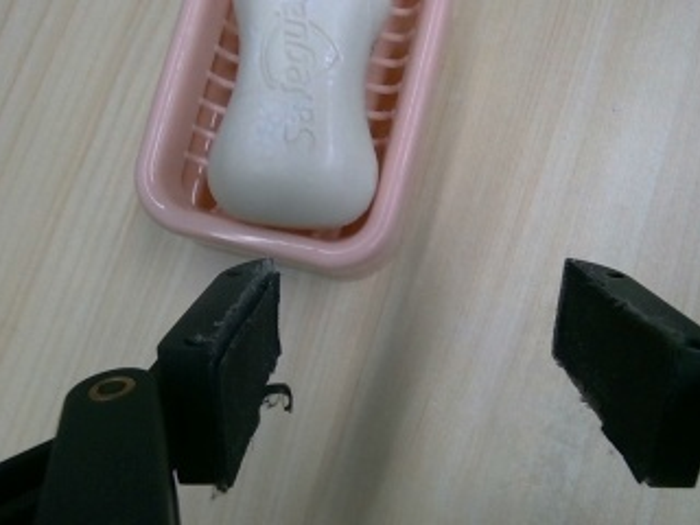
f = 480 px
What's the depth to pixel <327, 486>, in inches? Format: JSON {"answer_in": 6.7}
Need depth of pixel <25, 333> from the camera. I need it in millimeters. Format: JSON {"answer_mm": 186}
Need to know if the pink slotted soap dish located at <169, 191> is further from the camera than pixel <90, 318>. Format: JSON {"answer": false}
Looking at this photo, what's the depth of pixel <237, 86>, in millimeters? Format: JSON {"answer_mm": 138}
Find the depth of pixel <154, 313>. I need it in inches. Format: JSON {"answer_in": 7.1}
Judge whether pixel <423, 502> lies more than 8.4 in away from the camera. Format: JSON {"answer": false}
